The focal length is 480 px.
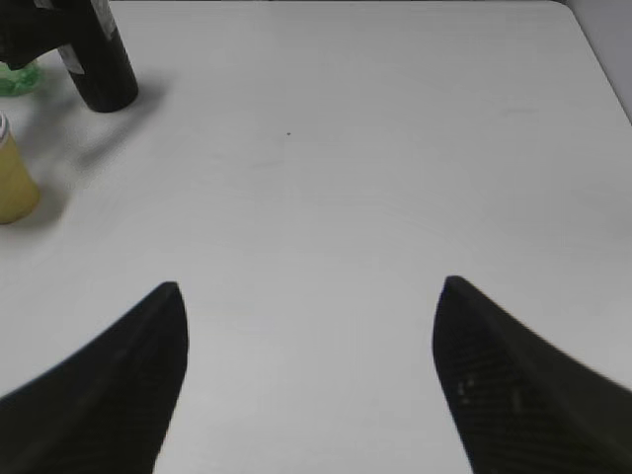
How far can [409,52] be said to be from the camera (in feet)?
1.855

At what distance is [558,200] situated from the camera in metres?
0.422

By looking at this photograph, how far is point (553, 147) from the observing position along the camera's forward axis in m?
0.463

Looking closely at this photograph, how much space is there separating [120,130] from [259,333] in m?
0.273

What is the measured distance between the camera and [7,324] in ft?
1.202

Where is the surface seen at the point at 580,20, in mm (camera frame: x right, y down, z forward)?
(320, -243, 597)

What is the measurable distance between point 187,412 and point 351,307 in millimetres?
134

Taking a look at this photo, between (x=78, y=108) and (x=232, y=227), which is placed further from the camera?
(x=78, y=108)

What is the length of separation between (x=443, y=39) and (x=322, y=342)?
40.6cm

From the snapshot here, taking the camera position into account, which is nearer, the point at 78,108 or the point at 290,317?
the point at 290,317

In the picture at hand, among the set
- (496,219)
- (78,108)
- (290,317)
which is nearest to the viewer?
(290,317)

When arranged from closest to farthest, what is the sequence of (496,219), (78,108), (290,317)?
(290,317)
(496,219)
(78,108)

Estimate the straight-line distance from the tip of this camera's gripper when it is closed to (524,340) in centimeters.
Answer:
5.0

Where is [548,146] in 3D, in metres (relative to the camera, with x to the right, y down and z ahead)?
(0.219, -0.069, 0.463)

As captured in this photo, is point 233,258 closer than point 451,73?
Yes

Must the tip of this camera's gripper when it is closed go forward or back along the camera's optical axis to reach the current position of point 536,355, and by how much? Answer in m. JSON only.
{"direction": "back", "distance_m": 0.036}

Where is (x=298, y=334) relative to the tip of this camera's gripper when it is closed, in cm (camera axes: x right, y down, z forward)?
(-1.3, 5.9, 23.3)

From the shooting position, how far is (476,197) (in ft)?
1.406

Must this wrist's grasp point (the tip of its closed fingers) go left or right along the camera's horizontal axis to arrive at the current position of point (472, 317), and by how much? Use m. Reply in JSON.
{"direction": "right", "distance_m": 0.033}

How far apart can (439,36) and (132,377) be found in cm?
58.3

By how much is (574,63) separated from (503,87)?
0.307 feet

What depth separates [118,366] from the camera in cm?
8.2

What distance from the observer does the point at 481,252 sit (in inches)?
15.47

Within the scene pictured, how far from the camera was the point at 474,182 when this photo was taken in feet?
1.440

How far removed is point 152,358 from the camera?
0.096 metres

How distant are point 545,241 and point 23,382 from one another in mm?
405

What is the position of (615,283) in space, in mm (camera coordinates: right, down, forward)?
(226, 49, 372)
